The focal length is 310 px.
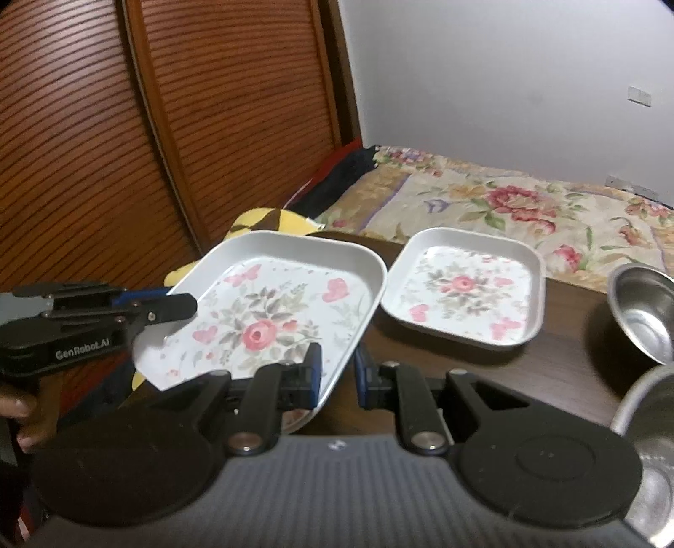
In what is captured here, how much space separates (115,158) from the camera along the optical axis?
0.53 m

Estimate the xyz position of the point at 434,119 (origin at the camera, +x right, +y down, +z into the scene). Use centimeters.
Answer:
(52.0, -88.1, 152.2)

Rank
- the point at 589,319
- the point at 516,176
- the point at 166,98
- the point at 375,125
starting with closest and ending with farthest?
the point at 589,319, the point at 166,98, the point at 516,176, the point at 375,125

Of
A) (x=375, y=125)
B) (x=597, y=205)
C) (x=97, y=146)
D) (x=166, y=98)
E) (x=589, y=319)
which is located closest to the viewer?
(x=589, y=319)

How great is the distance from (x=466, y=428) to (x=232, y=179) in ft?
2.85

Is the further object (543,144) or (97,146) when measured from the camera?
(543,144)

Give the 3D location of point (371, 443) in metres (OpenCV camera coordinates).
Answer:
(0.006, 0.034, 0.058)

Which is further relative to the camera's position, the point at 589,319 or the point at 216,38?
the point at 216,38

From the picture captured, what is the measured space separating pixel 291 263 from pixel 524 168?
169.4 cm

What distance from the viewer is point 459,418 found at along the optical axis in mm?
74

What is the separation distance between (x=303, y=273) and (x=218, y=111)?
72.6 cm

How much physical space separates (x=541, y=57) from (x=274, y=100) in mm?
1313

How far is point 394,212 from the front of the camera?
2.987 ft

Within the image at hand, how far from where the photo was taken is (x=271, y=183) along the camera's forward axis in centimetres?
93.8

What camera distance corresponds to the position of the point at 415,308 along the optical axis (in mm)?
272

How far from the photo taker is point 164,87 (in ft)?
1.77

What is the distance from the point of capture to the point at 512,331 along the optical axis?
230mm

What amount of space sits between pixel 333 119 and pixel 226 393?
1.19m

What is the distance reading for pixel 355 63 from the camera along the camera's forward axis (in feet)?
5.00

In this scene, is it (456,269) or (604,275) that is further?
(604,275)

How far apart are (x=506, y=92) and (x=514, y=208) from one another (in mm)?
856

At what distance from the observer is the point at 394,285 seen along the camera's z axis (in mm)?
285

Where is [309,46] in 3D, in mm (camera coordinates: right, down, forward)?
(-110, -814, 871)
